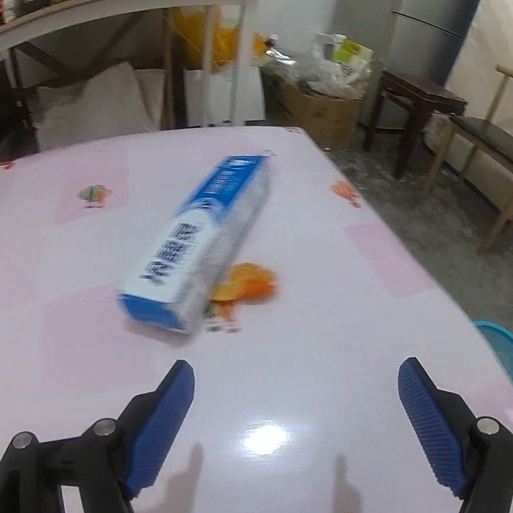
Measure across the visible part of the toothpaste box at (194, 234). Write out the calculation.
True size: about 5.9 cm
Opposite edges: (169, 221), (233, 255)
Size in the image = sqrt((233 - 169)^2 + (255 - 221)^2) = 72 px
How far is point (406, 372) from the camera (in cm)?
10.8
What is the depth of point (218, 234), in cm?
23.4
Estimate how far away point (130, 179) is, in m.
0.33
